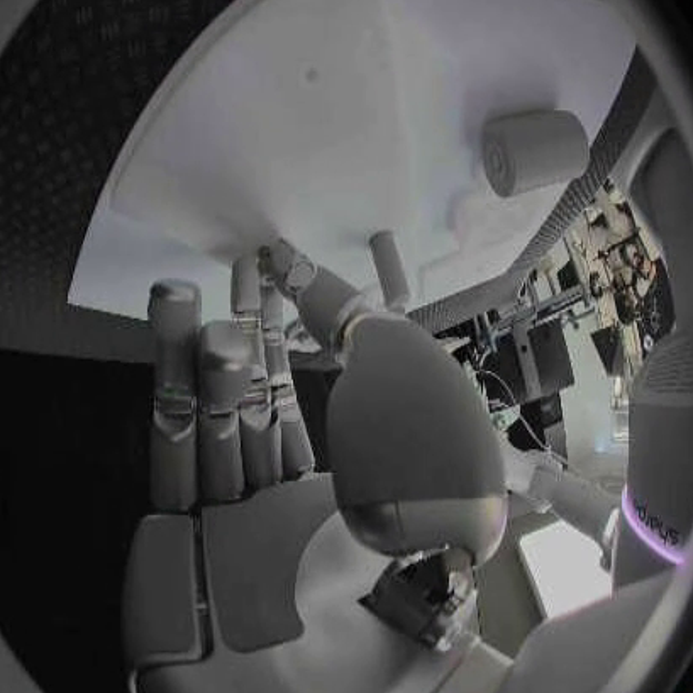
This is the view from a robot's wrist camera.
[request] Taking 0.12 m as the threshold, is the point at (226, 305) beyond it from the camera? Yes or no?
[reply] yes
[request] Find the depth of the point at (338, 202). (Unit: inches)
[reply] 4.1 in
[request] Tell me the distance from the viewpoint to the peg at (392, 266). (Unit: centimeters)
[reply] 13.2 cm
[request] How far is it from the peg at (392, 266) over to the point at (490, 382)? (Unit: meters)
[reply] 1.495 m
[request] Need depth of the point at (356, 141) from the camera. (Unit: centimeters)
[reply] 7.7 cm
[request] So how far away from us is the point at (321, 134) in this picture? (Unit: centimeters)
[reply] 7.0 cm
